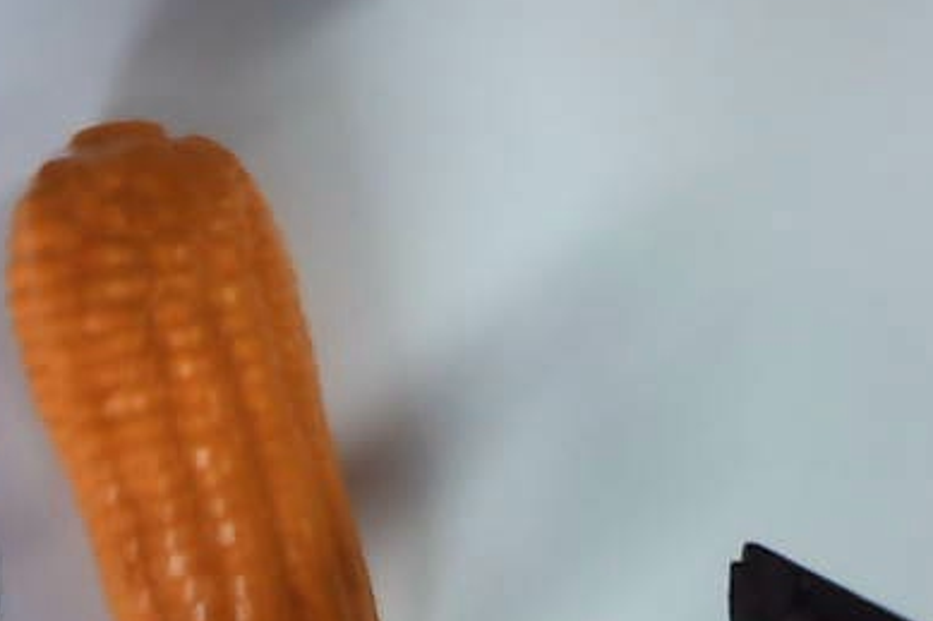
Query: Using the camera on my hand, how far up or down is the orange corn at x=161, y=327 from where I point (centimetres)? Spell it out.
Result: two centimetres up
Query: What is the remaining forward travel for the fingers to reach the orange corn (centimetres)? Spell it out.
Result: four centimetres
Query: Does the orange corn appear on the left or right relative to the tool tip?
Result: left
